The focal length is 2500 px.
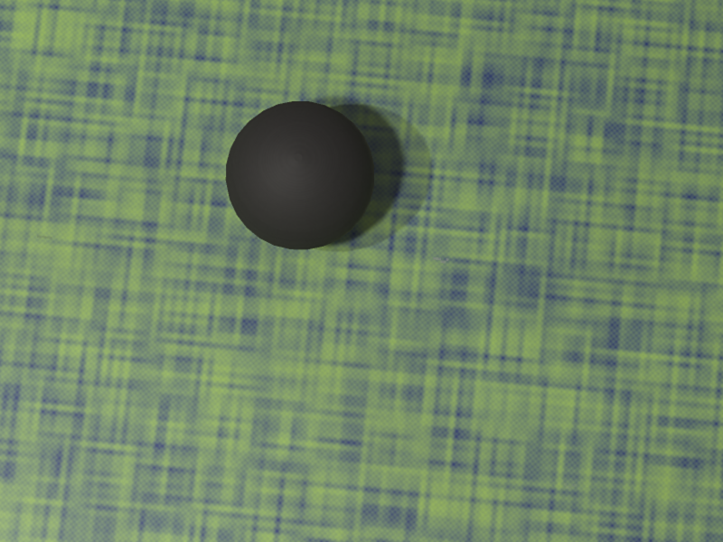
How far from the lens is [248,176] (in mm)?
621

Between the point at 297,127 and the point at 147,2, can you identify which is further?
the point at 147,2

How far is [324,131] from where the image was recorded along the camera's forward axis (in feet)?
2.037

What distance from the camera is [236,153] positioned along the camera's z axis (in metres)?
0.626

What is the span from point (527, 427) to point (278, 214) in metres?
0.086

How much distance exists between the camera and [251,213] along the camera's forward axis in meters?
0.625

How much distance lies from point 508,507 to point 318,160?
10.2 centimetres

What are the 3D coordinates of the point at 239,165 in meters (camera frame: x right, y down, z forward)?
(-0.030, -0.026, 0.624)

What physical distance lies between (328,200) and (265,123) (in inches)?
1.01

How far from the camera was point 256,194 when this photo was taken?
62.1cm

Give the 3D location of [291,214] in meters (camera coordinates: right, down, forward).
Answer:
(-0.017, -0.014, 0.620)

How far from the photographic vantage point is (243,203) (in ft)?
2.051

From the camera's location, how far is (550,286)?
64.9 centimetres

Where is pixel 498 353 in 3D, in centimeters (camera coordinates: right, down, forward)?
(3.5, 2.1, 64.6)

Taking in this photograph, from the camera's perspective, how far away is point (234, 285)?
64.9 cm

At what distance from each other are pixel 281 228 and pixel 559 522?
10.4 centimetres

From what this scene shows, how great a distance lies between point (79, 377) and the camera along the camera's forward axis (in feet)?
2.115

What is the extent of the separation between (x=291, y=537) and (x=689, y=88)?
0.157 meters
